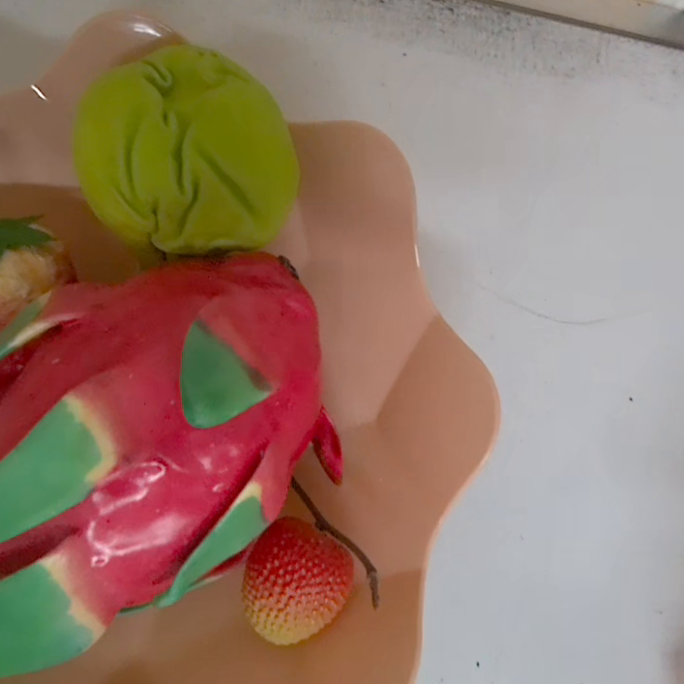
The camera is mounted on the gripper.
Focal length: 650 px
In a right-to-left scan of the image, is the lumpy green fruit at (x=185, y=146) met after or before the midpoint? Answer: after
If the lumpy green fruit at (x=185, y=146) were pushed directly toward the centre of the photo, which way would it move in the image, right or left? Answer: right
